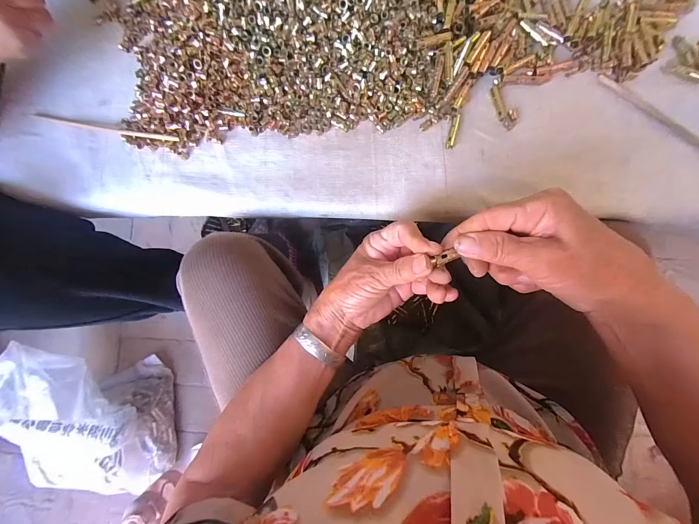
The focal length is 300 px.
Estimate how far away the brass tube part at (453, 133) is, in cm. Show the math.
Opposite edges: (457, 113), (449, 148)
Real size: about 4.2 cm
Size in pixels = sqrt((457 - 449)^2 + (148 - 113)^2) = 36 px
Distance from the camera = focal length * real size / size in pixels = 300 * 4.2 / 36 = 35.0 cm
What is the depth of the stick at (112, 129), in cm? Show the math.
Opposite edges: (33, 115), (176, 140)
Real size: about 18.1 cm
Size in pixels = sqrt((176 - 33)^2 + (140 - 115)^2) = 145 px
Distance from the camera = focal length * real size / size in pixels = 300 * 18.1 / 145 = 37.4 cm
